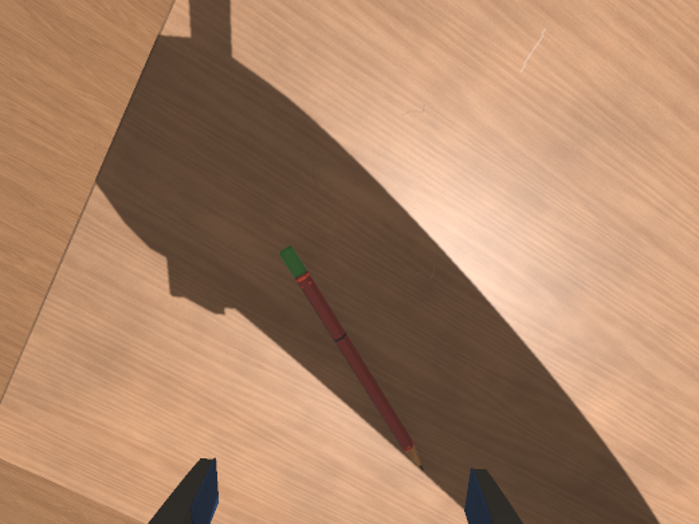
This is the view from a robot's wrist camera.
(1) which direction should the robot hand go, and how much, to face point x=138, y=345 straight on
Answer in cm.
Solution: Left 10.9 cm / up 0.3 cm.
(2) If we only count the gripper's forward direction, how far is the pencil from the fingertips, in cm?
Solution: 9.1 cm.
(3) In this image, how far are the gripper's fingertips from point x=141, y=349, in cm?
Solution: 14.5 cm.
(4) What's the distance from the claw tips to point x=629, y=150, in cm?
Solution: 18.9 cm.
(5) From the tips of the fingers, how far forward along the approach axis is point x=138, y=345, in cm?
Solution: 9.7 cm.
